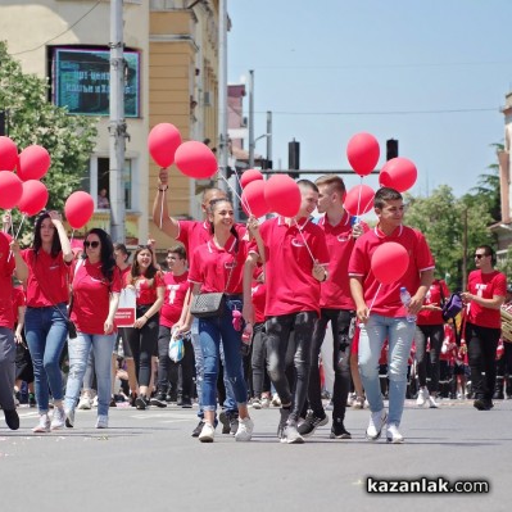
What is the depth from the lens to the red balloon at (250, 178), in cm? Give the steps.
Edge pixels: (239, 184), (262, 173)
Actual size across the line of sight ≈ 21.2 cm
Size in pixels = √((262 − 239)² + (184 − 173)²) = 25 px
Focal length ≈ 1980 px
Depth = focal length × actual size ÷ size in pixels = 1980 × 21.2 ÷ 25 = 1679.0 cm
